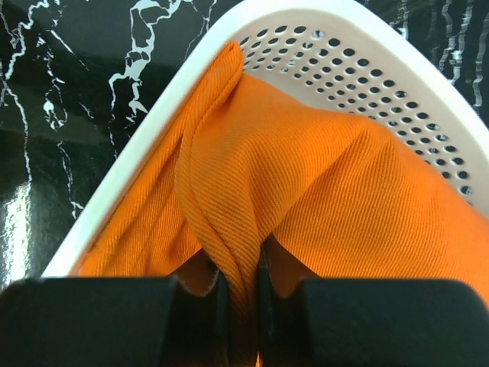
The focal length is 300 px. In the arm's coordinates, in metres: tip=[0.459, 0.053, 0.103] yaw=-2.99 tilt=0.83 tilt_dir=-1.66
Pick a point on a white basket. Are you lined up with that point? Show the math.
White basket: pixel (367, 69)
Spot straight below the gripper: (215, 202)
Offset right in the picture ≈ 0.090 m
Offset up in the picture ≈ 0.092 m
Picture right, in the arm's axes = (cos(yaw), sin(yaw)) = (cos(-2.99), sin(-2.99)) = (-0.989, -0.151)
Picture up, in the arm's axes = (-sin(yaw), cos(yaw)) = (0.151, -0.989)
Move = offset right × picture right + offset up × picture up = 0.090 × (-0.989, -0.151) + 0.092 × (0.151, -0.989) = (-0.075, -0.105) m
Target = tip + move = (0.459, 0.053) + (-0.075, -0.105) = (0.384, -0.052) m
Length of the move = √((-0.075)² + (-0.105)²) = 0.129 m
Lined up (within 0.02 m)? 0.129 ≥ 0.02, so no
